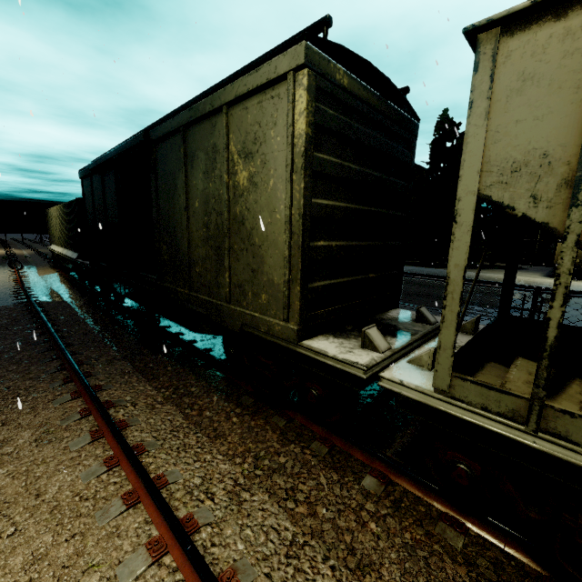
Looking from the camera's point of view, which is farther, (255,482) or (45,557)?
(255,482)

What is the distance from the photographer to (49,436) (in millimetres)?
4023

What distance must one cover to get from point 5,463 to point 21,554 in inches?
58.8

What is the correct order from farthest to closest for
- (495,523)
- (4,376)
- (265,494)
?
(4,376) > (265,494) > (495,523)

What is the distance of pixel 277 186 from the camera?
366 centimetres

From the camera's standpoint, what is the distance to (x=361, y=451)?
148 inches

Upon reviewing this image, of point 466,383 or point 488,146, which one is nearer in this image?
point 488,146

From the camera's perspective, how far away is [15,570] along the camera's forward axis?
2.45 meters

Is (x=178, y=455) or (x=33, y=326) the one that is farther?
(x=33, y=326)

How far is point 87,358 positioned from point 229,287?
14.0 feet

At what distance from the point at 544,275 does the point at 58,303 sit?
35.2 meters

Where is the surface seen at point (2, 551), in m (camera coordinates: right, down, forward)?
(-2.57, 2.32, 2.59)

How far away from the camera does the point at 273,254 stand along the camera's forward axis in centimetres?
387

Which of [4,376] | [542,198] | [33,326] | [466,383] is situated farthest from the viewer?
[33,326]

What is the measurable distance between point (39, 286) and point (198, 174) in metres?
14.4

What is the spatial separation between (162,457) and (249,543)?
160 cm

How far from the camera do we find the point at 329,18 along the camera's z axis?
3311 millimetres

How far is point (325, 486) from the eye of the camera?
132 inches

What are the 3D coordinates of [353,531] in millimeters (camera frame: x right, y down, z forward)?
(620, 2396, 2898)

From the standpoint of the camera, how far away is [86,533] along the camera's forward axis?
276cm

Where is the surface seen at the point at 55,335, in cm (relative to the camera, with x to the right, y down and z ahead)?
(-586, 110, 723)

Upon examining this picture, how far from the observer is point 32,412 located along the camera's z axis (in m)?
4.55

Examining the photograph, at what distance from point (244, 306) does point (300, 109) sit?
2710 mm
